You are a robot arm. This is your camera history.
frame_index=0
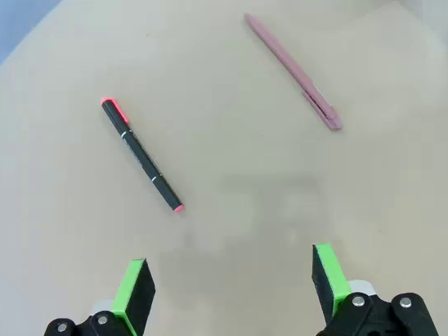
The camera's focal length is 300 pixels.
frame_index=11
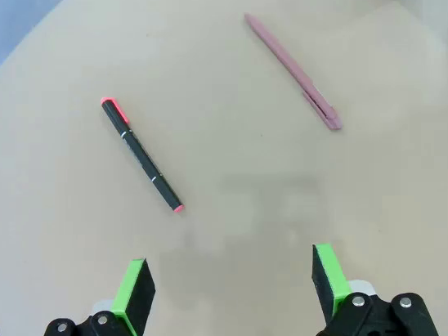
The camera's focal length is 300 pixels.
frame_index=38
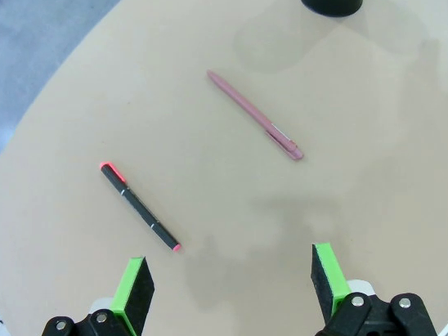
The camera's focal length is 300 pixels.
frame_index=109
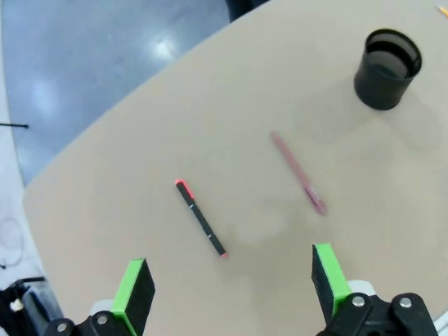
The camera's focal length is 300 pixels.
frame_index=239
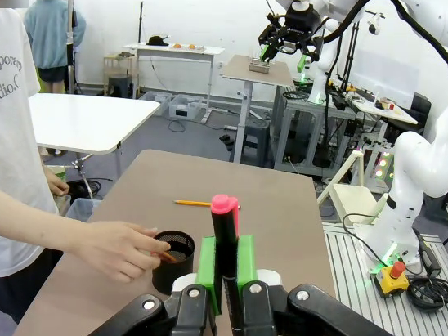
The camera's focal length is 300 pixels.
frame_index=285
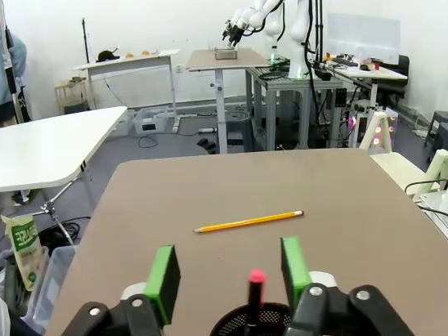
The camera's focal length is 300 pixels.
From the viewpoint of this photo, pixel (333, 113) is 2225 millimetres away.
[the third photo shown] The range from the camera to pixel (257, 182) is 293 millimetres.
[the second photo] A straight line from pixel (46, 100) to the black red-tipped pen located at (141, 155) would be 159 millimetres long.
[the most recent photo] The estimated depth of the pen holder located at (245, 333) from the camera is 227 millimetres.
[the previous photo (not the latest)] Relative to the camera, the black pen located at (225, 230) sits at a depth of 137 millimetres.
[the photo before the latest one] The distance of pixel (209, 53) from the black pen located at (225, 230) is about 3376 millimetres.
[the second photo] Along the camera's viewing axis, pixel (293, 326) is 228 millimetres out.
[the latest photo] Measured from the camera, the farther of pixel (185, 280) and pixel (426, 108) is pixel (426, 108).
